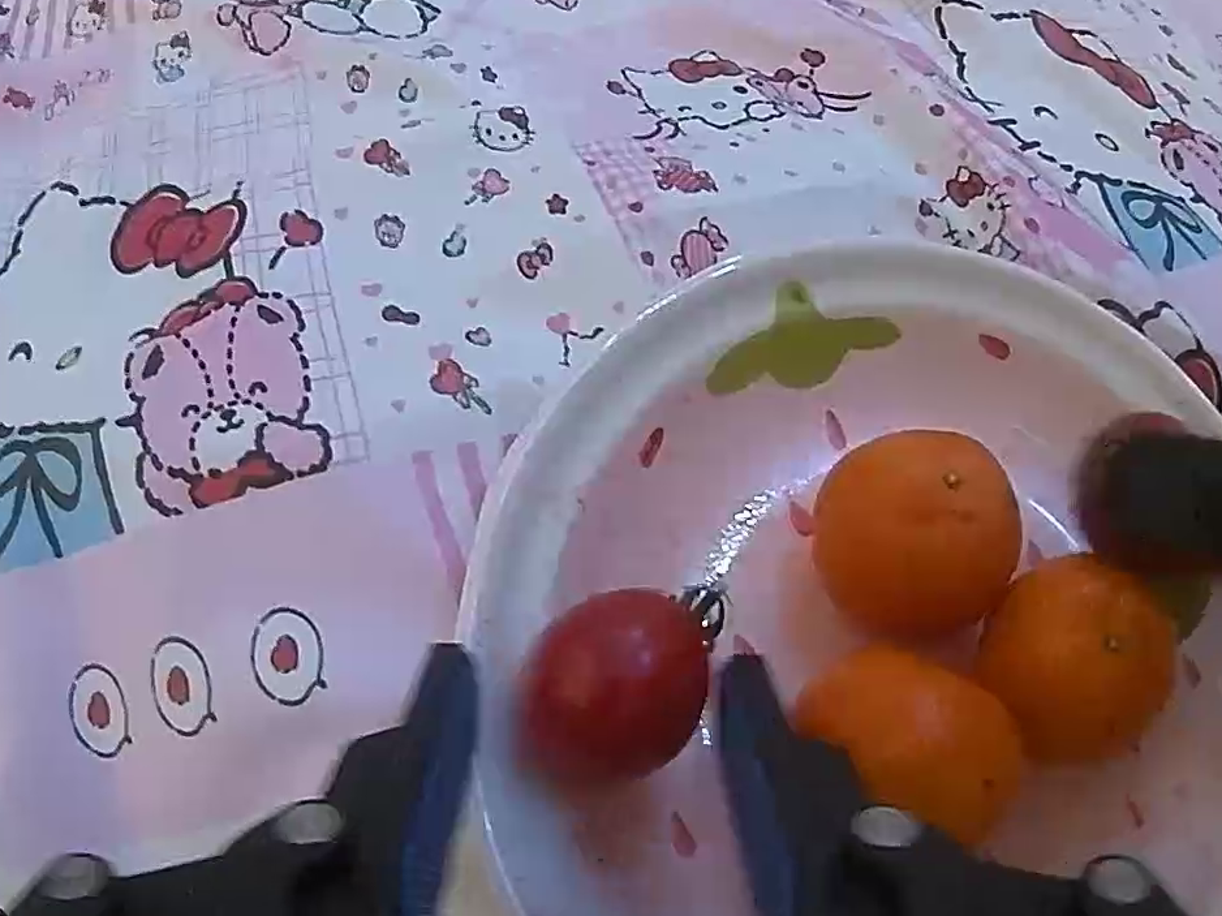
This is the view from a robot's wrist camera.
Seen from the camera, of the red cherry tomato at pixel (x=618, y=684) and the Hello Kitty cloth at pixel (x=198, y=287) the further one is the Hello Kitty cloth.
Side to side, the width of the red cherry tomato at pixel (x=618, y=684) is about 2.6 centimetres.
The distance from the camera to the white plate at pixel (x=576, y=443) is 15.6 centimetres.
